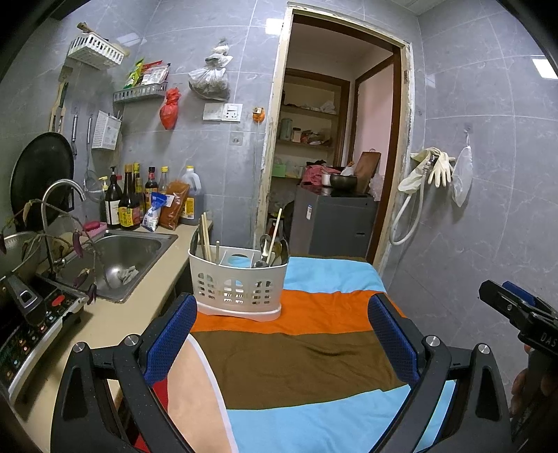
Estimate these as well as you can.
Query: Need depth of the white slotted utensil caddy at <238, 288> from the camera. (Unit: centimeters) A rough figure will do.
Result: 37
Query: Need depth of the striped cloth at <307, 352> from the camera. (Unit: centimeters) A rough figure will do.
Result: 33
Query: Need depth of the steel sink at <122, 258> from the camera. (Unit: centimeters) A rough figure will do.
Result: 68
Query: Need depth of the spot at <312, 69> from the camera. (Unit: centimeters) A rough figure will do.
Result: 174
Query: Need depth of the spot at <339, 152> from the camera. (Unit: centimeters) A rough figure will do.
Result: 207
